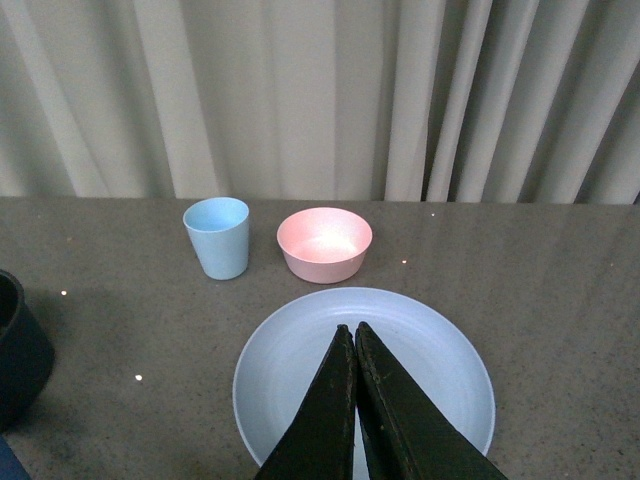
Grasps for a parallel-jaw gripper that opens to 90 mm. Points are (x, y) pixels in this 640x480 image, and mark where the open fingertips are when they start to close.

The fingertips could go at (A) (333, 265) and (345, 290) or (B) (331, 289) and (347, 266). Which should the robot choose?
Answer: A

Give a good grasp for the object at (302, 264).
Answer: [[338, 250], [384, 246]]

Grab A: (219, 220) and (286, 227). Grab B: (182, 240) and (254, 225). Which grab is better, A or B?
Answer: B

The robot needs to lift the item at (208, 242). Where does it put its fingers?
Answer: [[182, 240], [256, 228]]

